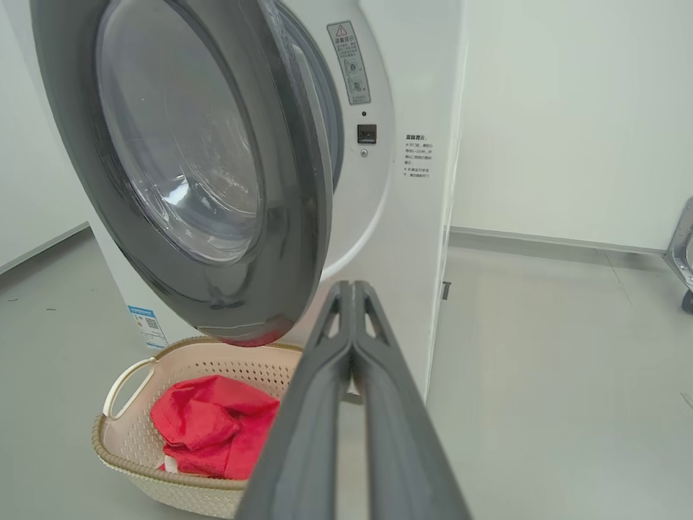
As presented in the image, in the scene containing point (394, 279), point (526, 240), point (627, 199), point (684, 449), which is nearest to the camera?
point (394, 279)

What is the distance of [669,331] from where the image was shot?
0.77 m

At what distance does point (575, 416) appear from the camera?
23.91 inches

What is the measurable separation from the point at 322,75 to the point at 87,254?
1175mm

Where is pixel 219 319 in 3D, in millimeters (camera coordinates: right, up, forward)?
(-160, -75, 444)

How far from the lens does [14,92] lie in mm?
888

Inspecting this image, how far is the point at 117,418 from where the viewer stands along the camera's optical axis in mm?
464

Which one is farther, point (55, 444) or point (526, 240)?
point (526, 240)

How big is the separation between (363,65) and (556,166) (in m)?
0.75

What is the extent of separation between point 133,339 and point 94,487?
1.150 feet

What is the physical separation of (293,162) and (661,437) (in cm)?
72.5

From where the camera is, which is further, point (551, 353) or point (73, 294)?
point (73, 294)

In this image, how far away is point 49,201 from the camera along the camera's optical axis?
101.6cm

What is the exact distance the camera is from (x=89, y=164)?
482 mm

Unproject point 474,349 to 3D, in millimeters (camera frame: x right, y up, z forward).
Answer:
(266, -187, 745)

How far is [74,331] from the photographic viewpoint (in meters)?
0.83

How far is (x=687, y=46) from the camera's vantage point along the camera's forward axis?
0.70 meters

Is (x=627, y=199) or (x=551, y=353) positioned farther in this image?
(x=627, y=199)

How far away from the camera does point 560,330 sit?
0.79 meters

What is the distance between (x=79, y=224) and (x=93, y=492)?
2.986ft

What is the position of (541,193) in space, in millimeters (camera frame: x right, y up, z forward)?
(517, 177, 953)

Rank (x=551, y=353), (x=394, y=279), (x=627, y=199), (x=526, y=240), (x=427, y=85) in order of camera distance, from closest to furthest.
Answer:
(x=427, y=85) → (x=394, y=279) → (x=551, y=353) → (x=627, y=199) → (x=526, y=240)

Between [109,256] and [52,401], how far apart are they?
319 millimetres
